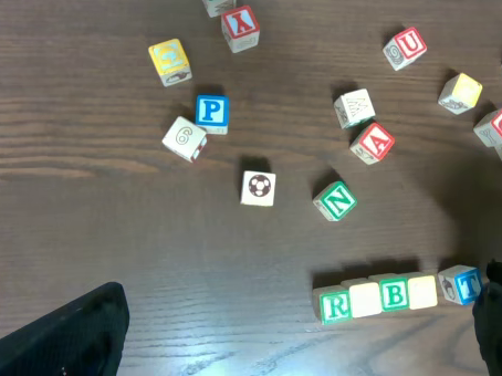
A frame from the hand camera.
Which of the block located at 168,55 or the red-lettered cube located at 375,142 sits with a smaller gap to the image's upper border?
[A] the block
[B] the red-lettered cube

[A] the block

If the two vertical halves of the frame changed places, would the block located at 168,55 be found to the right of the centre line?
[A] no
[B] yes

[B] yes

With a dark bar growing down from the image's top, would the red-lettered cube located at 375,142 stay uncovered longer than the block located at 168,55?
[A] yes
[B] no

[A] yes

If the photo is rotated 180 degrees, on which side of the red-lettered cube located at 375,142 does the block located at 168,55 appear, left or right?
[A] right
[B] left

[A] right

